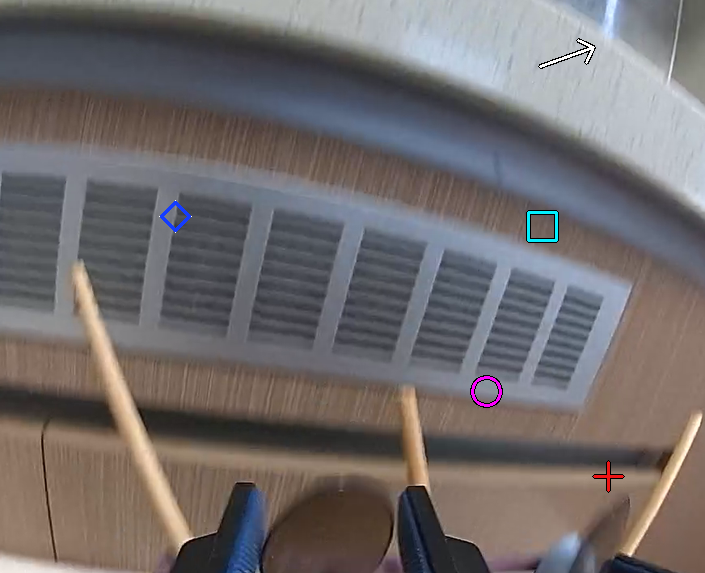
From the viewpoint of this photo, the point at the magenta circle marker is 0.245 m away.
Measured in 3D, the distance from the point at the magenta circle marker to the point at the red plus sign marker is 0.153 m.
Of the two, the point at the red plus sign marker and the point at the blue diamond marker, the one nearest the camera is the point at the blue diamond marker.
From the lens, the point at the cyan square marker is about 0.225 m away.
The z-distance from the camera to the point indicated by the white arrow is 0.178 m.
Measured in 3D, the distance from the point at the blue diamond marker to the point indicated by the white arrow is 0.186 m.
